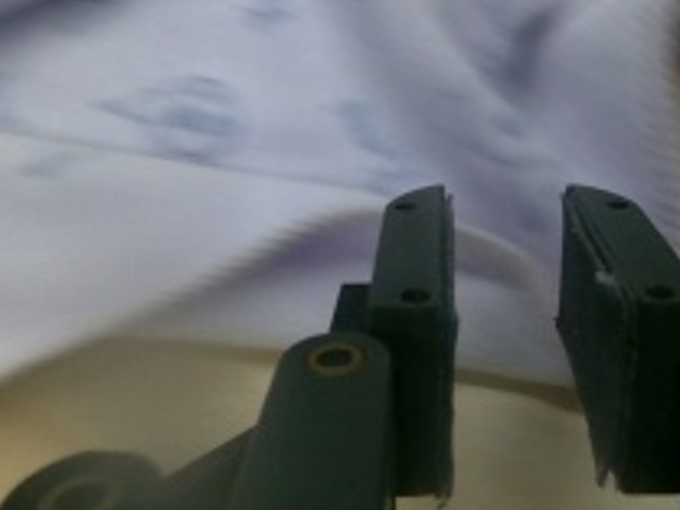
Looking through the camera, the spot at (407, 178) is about 14.5 centimetres away.
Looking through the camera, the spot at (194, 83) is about 17.4 centimetres away.
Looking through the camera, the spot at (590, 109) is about 13.4 centimetres away.
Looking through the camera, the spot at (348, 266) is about 13.7 centimetres away.
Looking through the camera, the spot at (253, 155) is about 16.5 centimetres away.
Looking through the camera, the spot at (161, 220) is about 14.6 centimetres away.
